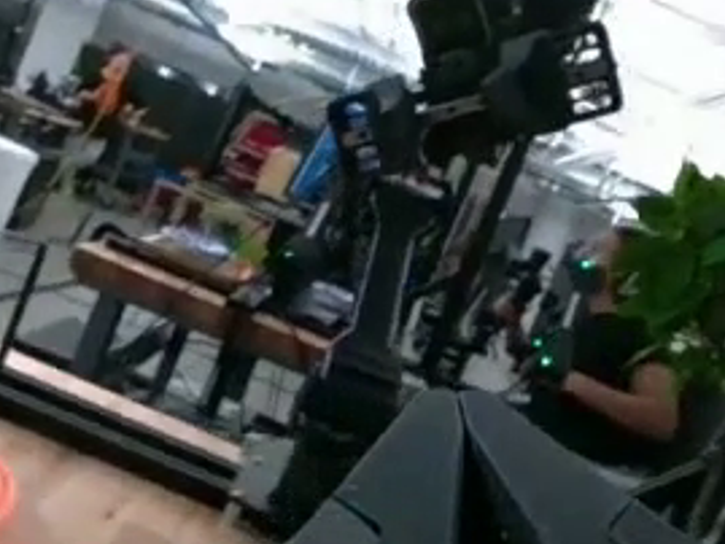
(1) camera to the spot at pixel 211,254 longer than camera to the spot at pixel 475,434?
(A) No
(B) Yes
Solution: B
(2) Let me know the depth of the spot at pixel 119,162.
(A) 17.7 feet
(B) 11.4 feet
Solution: A
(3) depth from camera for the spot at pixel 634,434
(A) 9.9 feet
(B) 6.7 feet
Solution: B
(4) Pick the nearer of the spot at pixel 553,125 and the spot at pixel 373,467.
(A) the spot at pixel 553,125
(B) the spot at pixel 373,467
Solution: B
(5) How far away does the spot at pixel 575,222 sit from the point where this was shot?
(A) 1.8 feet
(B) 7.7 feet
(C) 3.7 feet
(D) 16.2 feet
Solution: D
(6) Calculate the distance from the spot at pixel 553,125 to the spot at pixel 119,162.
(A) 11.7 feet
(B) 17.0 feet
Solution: B
